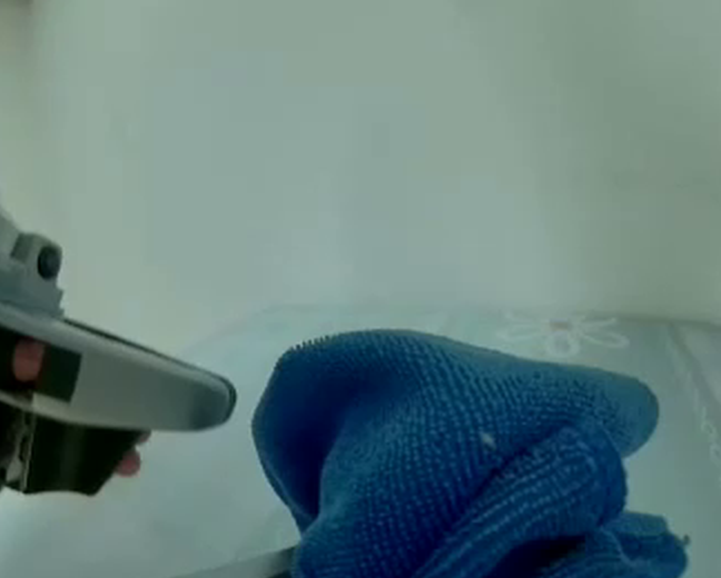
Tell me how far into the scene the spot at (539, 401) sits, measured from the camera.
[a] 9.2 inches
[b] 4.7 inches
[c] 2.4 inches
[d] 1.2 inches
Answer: c
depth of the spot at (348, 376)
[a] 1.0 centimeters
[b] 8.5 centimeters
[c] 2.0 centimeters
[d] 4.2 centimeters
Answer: b
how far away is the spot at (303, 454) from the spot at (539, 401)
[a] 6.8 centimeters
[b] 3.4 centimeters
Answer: a
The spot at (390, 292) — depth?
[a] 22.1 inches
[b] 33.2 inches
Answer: a
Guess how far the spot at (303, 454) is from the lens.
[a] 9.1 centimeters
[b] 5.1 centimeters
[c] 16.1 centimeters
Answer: a
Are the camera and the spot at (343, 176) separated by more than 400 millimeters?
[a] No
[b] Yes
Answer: b
